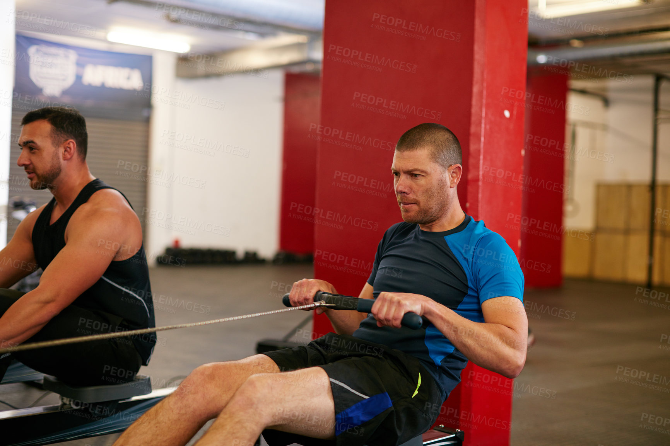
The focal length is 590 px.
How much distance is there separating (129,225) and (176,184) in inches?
281

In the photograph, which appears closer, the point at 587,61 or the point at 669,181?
the point at 587,61

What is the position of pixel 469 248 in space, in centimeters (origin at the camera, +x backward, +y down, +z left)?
(-171, 7, -39)

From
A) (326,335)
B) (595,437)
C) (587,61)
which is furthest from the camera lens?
(587,61)

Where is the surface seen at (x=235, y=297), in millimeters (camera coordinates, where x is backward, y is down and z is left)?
(-6289, 789, 1059)

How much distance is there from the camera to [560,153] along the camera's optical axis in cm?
802

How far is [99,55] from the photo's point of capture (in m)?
7.87

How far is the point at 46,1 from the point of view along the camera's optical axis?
264 inches

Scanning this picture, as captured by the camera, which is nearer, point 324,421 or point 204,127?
point 324,421

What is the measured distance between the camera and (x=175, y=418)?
1.44m

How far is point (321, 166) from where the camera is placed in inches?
108

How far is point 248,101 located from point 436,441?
8527 millimetres

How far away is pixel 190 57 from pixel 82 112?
2.00 metres

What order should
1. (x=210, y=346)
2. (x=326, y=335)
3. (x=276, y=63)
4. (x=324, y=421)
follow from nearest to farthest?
(x=324, y=421)
(x=326, y=335)
(x=210, y=346)
(x=276, y=63)

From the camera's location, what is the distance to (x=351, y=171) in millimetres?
2631

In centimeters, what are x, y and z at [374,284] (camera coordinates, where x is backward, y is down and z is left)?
(-188, 20, -13)

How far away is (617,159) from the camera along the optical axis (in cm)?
967

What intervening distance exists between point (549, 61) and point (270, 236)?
5.34m

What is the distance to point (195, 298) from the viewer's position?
6125 mm

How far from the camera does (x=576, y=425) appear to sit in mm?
2908

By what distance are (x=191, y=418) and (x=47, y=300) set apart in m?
0.71

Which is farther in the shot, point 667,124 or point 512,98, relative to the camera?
point 667,124

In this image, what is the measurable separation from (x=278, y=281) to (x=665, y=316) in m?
4.47
